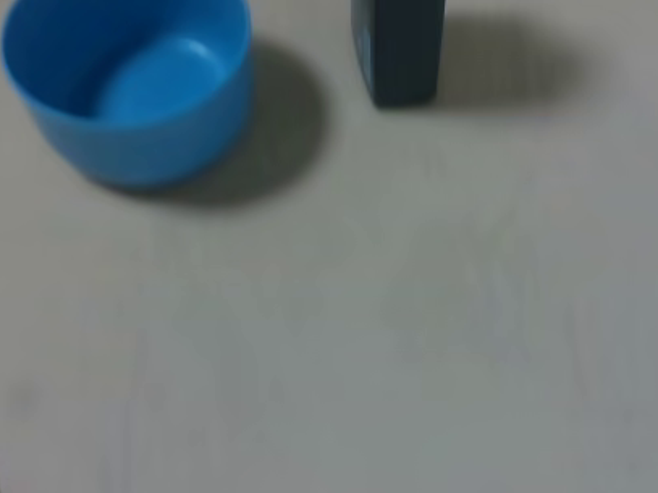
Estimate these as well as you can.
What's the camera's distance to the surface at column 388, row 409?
around 41.7 cm
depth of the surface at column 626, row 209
around 46.8 cm
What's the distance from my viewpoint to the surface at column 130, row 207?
around 47.6 cm
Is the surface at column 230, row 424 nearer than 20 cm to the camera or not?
no
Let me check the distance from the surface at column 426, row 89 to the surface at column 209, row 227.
around 13.0 cm
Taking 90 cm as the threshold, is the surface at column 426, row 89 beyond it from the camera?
no
